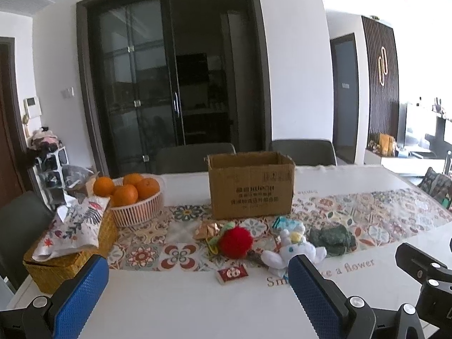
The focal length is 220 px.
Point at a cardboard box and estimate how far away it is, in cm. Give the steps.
Location: (250, 184)
Edges: (209, 187), (294, 182)
Size in the image = √((294 − 209)² + (187 − 182)²) = 85 px
Actual size ≈ 23.0 cm
Distance from the camera = focal length × actual size / size in the image = 220 × 23.0 / 85 = 59.5 cm
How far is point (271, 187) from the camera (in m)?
0.559
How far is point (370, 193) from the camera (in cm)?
64.3
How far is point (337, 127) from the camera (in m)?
3.266
